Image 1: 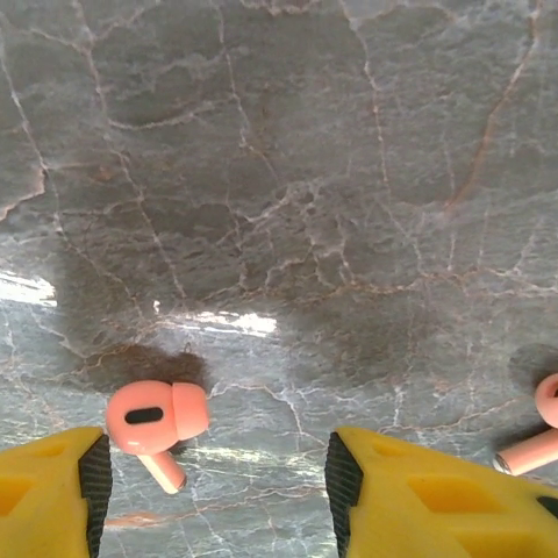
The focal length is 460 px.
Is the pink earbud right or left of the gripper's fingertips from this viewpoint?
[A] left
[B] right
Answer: [A]
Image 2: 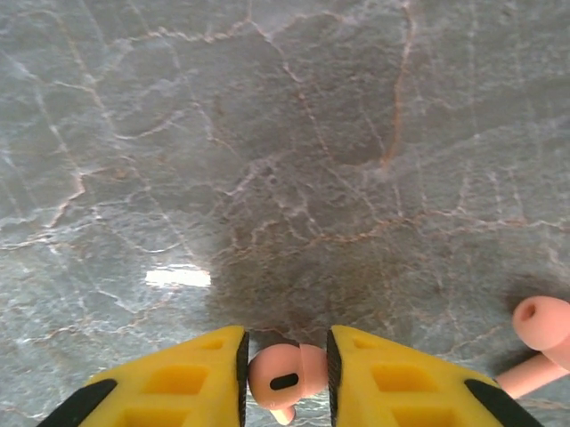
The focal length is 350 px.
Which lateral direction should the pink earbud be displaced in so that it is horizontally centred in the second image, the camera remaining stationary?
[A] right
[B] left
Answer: [B]
